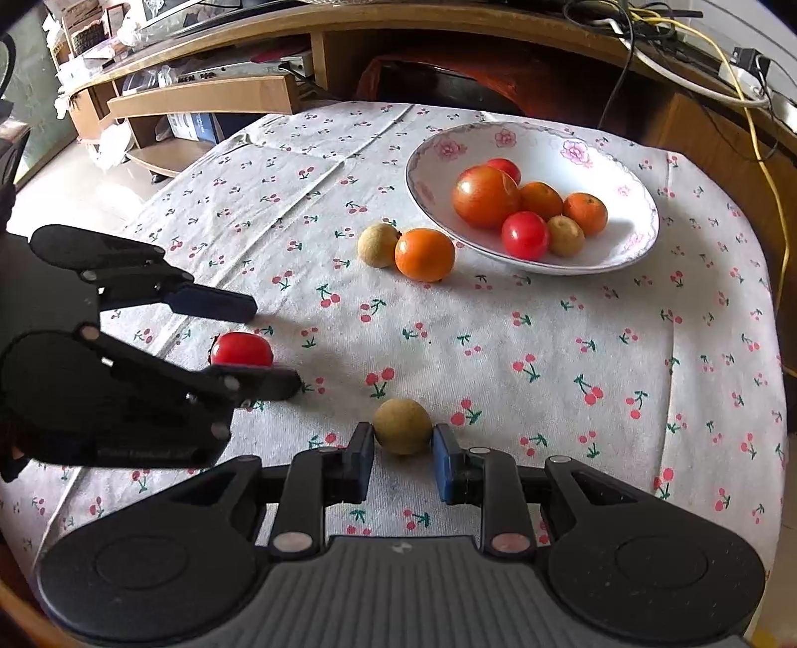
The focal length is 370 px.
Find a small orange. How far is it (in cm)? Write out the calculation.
Pixel: (424, 252)
Endpoints: (395, 251), (454, 258)
Span in pixels = √((454 - 395)² + (258 - 251)²) = 59 px
Actual span ≈ 3.3 cm
Distance = focal length × actual span / span in pixels = 370 × 3.3 / 59 = 20.7 cm
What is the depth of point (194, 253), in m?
0.244
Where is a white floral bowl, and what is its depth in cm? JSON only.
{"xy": [549, 156], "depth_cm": 26.1}
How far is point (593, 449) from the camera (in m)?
0.153
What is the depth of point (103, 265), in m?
0.131
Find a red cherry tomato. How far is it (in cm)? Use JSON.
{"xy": [524, 233], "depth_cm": 18.8}
